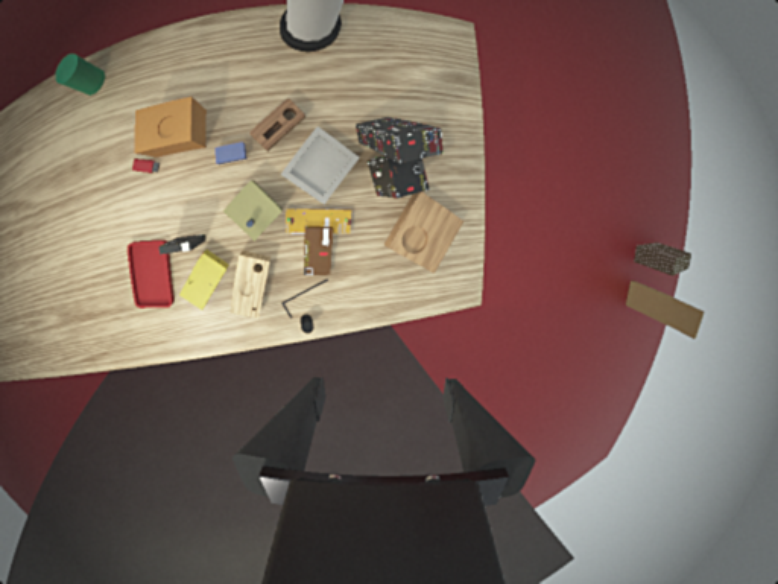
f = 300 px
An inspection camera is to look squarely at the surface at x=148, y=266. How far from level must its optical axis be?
90°.
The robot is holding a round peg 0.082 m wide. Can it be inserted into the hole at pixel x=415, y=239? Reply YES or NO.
NO.
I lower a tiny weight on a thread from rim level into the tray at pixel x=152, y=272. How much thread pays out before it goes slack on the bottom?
0.010 m.
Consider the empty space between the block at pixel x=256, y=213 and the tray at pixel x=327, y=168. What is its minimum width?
0.032 m.
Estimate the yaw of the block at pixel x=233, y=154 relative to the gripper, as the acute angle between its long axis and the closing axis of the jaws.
5°.
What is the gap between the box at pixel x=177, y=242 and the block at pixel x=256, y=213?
0.049 m.
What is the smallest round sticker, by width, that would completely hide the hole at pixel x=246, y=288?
0.022 m.
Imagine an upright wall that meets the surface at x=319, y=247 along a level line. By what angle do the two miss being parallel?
80°.
